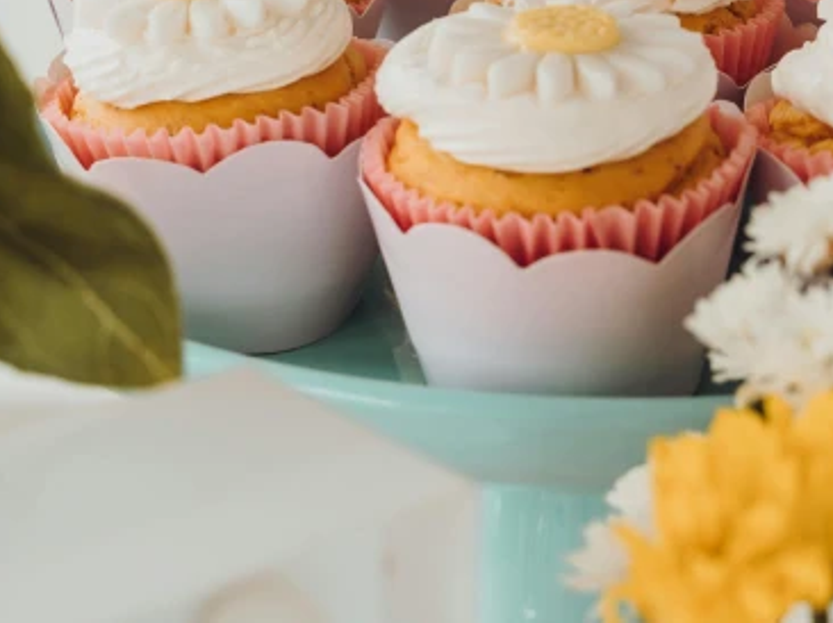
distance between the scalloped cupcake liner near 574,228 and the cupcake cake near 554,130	20 mm
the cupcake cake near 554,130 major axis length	76 mm
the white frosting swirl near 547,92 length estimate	69 mm
